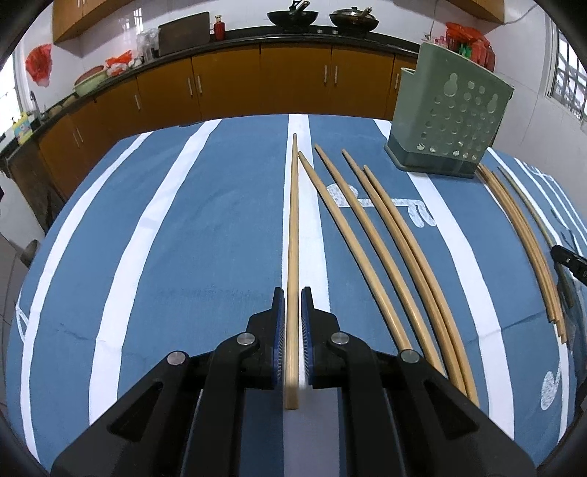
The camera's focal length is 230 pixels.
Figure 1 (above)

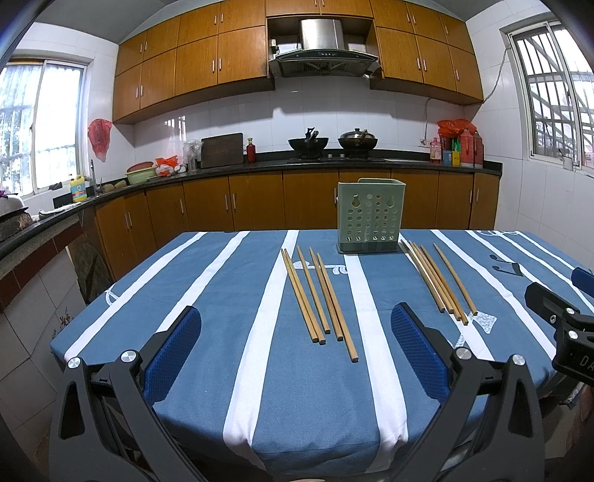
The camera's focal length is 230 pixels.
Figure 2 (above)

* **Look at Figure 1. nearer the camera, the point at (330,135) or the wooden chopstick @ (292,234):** The wooden chopstick @ (292,234)
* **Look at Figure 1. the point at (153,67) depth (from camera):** 32 inches
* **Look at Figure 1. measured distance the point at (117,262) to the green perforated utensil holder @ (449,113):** 13 inches
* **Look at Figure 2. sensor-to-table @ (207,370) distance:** 8 inches
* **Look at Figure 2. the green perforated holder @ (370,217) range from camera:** 17 inches
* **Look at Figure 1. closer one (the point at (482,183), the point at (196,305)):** The point at (196,305)
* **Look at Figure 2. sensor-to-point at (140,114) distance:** 63 inches
